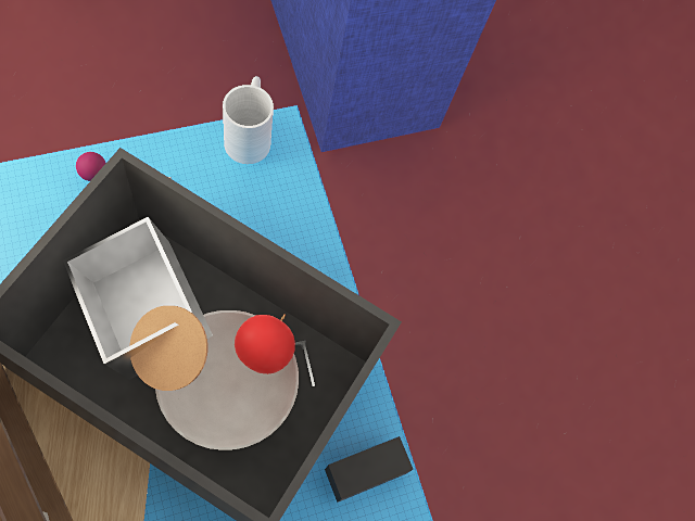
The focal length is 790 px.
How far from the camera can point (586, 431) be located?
196.2 cm

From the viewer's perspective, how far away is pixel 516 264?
2.108 m

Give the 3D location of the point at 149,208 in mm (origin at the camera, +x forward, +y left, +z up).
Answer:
(1002, 251, 65)

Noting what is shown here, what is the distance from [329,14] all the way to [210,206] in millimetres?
997

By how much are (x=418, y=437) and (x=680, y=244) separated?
933mm

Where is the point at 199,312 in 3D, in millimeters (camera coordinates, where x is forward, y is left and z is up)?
(922, 173, -60)

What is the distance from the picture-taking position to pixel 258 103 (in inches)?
42.52

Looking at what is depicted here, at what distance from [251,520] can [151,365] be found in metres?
0.201

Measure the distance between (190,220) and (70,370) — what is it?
0.240 meters

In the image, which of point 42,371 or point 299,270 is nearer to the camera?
point 42,371

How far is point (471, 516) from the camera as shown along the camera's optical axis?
1850 millimetres

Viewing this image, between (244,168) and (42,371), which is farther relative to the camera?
(244,168)

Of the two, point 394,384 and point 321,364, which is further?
point 394,384

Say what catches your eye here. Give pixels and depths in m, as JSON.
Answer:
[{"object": "block", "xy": [368, 469], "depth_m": 0.936}, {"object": "bin", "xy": [128, 290], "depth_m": 0.963}, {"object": "ball", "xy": [89, 165], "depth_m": 1.043}, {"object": "bowl", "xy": [229, 393], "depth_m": 0.986}]

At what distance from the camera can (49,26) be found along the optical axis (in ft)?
7.212

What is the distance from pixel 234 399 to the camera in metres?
0.984

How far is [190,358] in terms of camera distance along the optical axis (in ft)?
2.802

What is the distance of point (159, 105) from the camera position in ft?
7.052
